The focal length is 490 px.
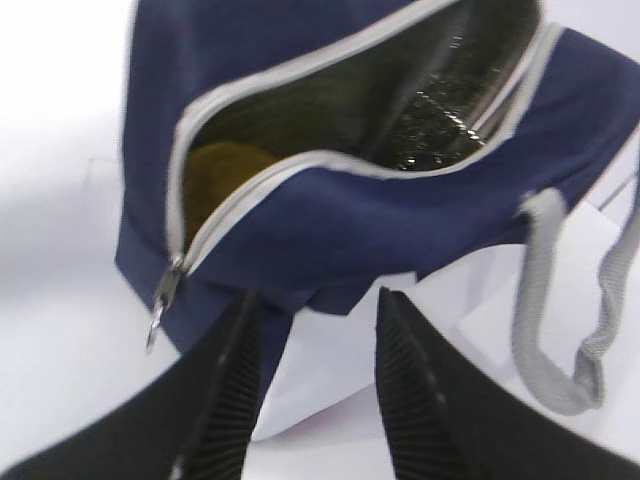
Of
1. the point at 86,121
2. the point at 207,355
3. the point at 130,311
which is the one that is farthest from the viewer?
the point at 86,121

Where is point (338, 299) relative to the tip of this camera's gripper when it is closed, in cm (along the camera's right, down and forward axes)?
(0.8, 0.5, 7.3)

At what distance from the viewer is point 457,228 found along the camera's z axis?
15.4 centimetres

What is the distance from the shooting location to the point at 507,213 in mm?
157

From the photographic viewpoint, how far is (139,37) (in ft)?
0.59

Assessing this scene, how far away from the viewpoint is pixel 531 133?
22.5 centimetres

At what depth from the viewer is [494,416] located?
0.228 ft

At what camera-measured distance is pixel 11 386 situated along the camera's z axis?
252 mm

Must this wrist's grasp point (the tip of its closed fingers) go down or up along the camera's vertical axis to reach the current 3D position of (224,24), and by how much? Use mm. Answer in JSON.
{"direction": "up", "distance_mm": 95}

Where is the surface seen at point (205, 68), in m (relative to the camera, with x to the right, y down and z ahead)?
(-0.040, -0.053, 0.169)

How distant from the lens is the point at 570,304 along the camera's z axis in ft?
1.38

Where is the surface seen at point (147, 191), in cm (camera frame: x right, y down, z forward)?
(-7.2, -1.2, 20.4)

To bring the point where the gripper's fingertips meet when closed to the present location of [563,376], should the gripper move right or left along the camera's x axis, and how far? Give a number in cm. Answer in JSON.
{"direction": "right", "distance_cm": 10.0}

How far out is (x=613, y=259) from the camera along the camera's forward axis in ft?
0.82

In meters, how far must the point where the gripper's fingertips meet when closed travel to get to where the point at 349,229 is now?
0.04

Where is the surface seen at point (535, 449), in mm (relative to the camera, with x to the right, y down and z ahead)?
(26, 28, 61)

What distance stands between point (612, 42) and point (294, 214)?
1.576 feet

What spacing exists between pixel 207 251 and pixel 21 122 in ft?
0.90

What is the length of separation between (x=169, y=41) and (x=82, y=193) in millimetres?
213

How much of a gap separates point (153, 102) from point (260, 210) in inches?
2.37

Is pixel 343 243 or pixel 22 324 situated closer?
pixel 343 243

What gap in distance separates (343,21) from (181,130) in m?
0.08

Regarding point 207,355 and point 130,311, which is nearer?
point 207,355

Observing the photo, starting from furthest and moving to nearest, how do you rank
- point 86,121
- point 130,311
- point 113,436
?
point 86,121, point 130,311, point 113,436

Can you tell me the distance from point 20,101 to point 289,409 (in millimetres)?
318

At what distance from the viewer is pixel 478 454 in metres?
0.06

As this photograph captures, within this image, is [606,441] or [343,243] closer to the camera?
[343,243]
